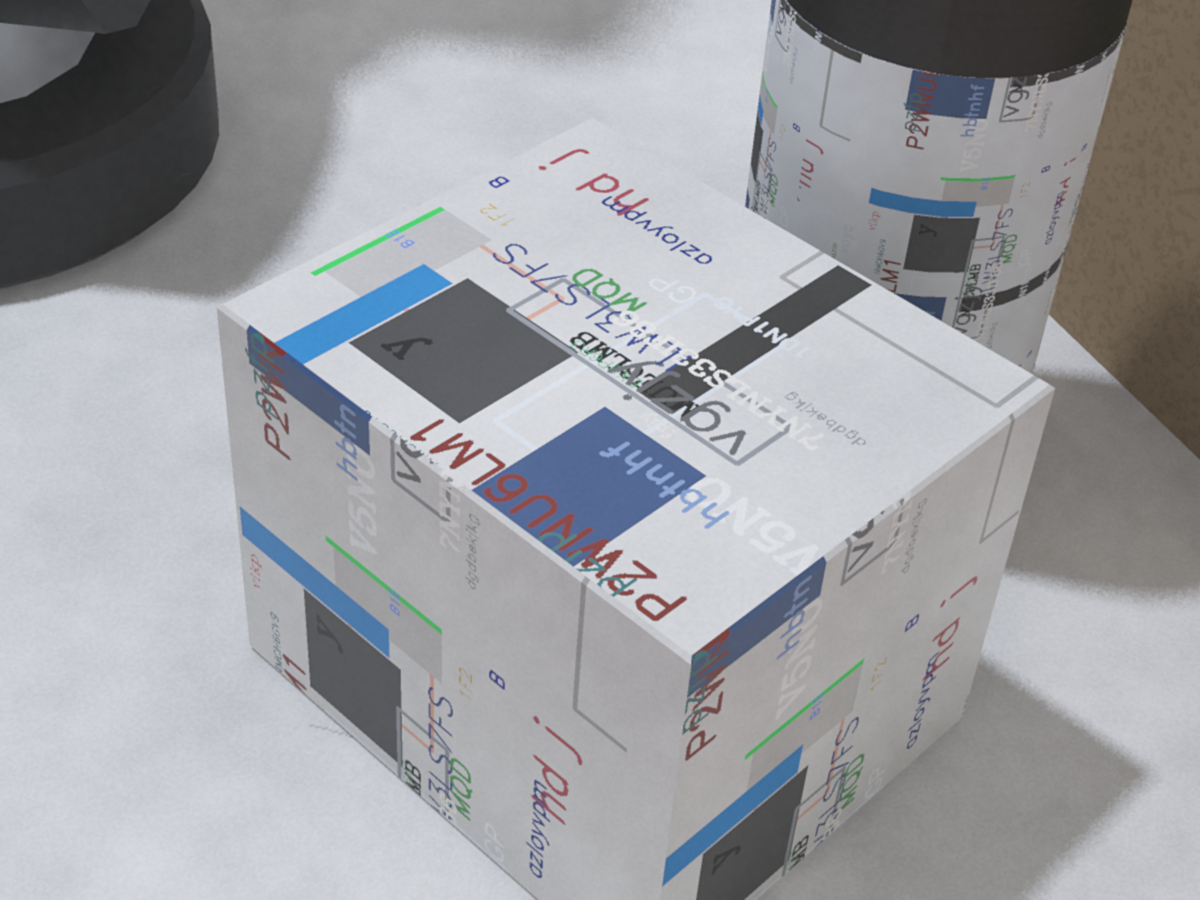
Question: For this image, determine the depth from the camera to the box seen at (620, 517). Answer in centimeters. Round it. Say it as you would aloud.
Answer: thirty centimetres

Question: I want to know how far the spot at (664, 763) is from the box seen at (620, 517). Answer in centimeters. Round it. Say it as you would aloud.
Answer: four centimetres

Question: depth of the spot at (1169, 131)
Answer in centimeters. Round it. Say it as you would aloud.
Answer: forty-three centimetres

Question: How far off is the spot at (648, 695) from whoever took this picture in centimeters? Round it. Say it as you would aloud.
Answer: twenty-nine centimetres

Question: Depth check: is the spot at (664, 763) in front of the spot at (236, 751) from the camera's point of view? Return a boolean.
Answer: true

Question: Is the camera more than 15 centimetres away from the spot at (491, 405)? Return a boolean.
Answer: true

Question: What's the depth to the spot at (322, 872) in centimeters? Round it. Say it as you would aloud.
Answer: thirty-five centimetres

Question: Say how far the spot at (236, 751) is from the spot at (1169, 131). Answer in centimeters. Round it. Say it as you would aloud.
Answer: twenty-four centimetres

